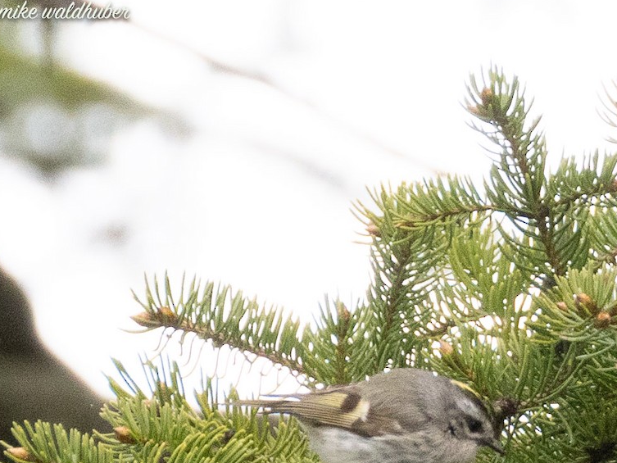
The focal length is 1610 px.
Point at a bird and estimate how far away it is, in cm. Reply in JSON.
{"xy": [392, 430], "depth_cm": 62.5}
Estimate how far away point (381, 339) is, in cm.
56.4
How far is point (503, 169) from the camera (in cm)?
51.9
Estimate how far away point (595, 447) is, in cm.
51.4
